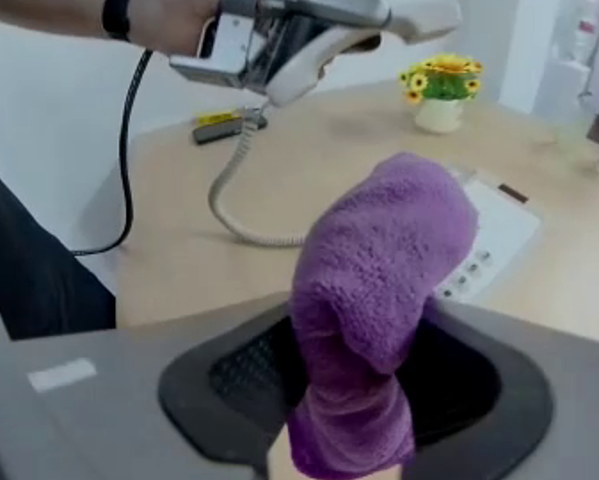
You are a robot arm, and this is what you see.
| depth at the bunched purple cloth | 8.3 cm |
| camera-to-surface at (527, 64) distance | 79.5 cm |
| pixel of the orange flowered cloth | not in frame |
